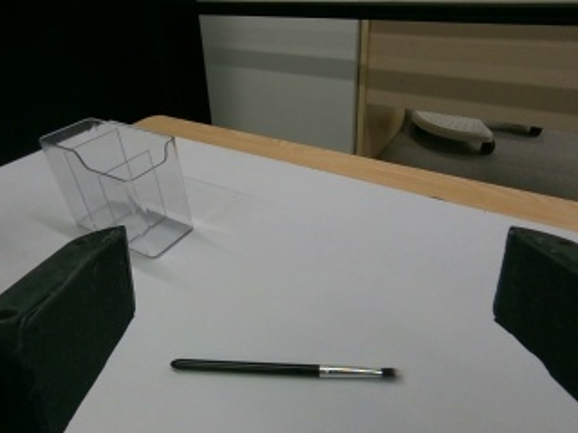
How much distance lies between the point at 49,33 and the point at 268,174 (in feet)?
3.011

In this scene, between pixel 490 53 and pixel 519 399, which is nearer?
pixel 519 399

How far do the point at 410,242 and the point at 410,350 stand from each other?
12.2 cm

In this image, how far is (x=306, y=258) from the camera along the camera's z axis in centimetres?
35.5

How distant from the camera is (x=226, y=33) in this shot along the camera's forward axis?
155.4 centimetres

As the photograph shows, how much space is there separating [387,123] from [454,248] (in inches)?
60.94

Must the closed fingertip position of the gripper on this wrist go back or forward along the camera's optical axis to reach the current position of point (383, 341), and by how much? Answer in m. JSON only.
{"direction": "forward", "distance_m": 0.167}

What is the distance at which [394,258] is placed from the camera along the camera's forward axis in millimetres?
351

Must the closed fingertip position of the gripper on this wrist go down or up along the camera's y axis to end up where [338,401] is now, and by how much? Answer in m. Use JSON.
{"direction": "down", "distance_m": 0.107}

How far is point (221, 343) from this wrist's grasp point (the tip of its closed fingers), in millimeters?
198

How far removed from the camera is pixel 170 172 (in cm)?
34.9

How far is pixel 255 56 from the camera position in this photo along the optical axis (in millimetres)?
1560

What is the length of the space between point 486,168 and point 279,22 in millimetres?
1030

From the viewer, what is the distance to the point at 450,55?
1271 mm

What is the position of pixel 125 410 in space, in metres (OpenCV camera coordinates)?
(-0.103, 0.123, 0.242)

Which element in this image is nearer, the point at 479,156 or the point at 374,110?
the point at 374,110

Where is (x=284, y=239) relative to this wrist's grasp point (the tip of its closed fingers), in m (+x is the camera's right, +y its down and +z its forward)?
(-0.010, 0.013, 0.269)

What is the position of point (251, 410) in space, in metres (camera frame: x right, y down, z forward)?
(-0.023, 0.120, 0.241)

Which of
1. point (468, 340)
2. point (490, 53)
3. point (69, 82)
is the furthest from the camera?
point (490, 53)

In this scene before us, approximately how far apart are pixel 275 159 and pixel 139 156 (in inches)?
7.83

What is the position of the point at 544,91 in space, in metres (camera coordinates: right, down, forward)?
(0.768, -0.378, 1.194)

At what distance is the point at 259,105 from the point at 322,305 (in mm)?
1474

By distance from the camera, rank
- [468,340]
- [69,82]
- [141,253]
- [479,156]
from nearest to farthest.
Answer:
[468,340]
[141,253]
[69,82]
[479,156]

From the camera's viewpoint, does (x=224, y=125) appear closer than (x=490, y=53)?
No

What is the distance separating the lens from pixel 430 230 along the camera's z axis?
38.2cm

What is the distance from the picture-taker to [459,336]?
11.06 inches

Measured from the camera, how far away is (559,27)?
1.091 metres
